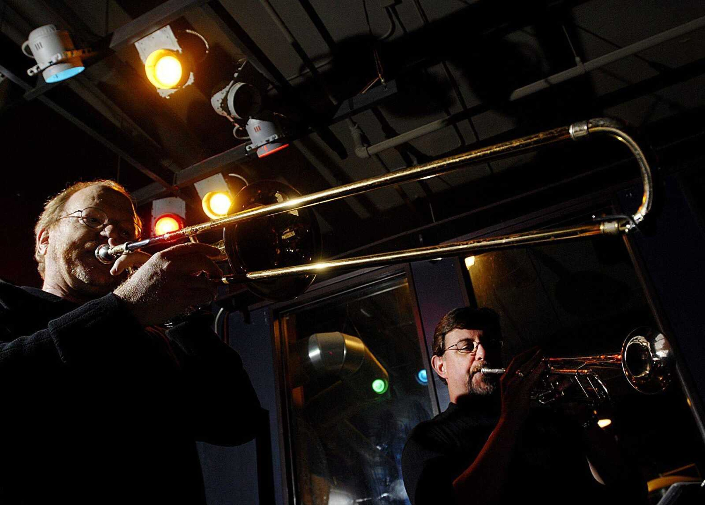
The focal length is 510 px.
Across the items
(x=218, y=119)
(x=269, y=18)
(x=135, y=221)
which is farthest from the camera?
(x=218, y=119)

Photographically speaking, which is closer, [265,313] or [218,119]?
[218,119]

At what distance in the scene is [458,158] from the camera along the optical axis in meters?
1.20

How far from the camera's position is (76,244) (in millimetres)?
1866

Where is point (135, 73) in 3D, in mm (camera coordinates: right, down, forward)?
(-1523, -1257, 3611)

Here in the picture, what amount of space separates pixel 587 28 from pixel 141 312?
334 cm

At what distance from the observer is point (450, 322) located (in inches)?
113

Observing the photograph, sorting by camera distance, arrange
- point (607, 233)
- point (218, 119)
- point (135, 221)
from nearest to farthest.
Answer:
point (607, 233) < point (135, 221) < point (218, 119)

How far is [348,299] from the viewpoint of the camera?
471 cm

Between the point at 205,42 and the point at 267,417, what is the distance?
2931 millimetres

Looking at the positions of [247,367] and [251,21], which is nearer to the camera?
[251,21]

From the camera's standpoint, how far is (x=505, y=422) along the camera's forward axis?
2090 mm

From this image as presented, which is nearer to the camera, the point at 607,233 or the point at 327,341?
the point at 607,233

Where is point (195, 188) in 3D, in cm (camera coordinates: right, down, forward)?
(-130, -53, 427)

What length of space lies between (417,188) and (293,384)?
2056 mm

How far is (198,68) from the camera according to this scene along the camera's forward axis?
3443mm

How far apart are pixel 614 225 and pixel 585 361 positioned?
194cm

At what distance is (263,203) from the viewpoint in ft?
7.34

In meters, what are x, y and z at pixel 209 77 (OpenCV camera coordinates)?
(-0.99, -1.20, 3.54)

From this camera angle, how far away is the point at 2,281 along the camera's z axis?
4.99 feet

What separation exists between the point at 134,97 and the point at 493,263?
10.3 ft

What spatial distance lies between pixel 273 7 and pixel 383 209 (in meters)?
2.10

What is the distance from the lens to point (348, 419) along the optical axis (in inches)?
173
